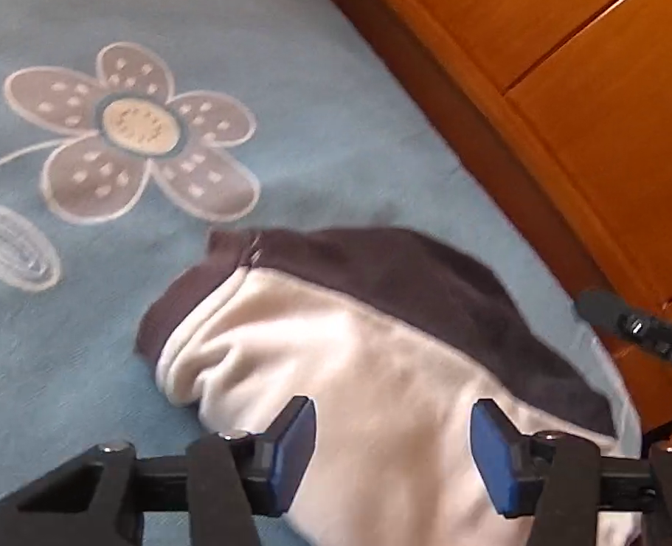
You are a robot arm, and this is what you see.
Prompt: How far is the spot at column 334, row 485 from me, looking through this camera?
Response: 7.8 inches

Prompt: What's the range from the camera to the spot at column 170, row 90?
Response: 12.7 inches

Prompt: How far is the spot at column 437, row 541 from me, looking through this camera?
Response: 8.3 inches

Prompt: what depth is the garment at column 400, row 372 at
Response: 9.6 inches

